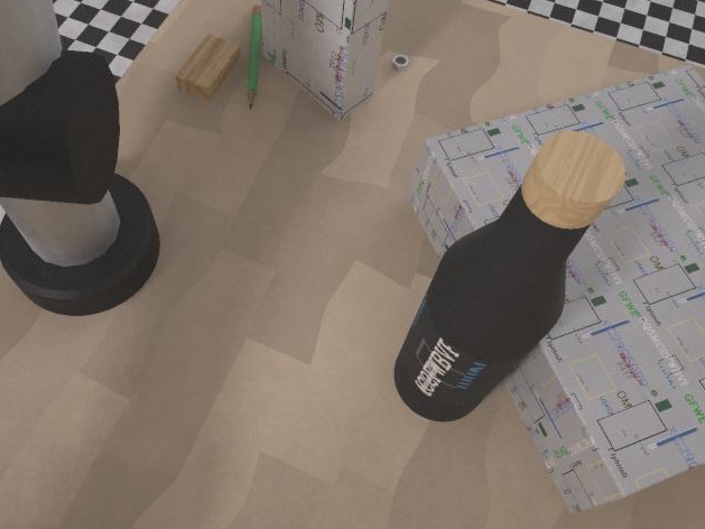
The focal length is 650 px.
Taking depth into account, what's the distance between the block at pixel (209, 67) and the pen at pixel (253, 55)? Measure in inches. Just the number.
1.7
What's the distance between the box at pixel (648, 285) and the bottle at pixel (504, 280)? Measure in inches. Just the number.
6.6
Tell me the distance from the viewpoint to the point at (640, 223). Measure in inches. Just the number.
16.4
